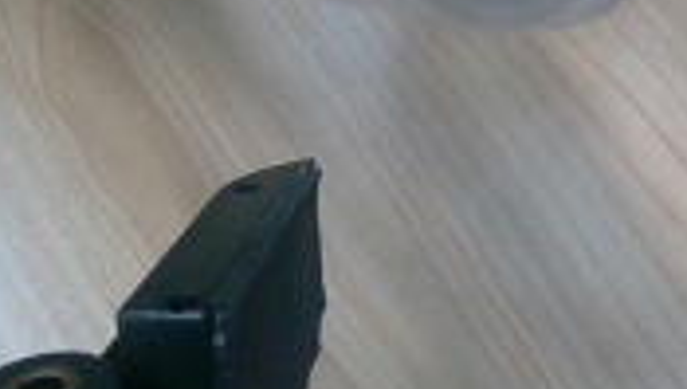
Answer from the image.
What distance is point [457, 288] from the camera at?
22.1 centimetres from the camera.
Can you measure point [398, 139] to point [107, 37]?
Straight line: 8.5 centimetres.
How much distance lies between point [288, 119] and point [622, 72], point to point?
I'd say 9.9 centimetres.
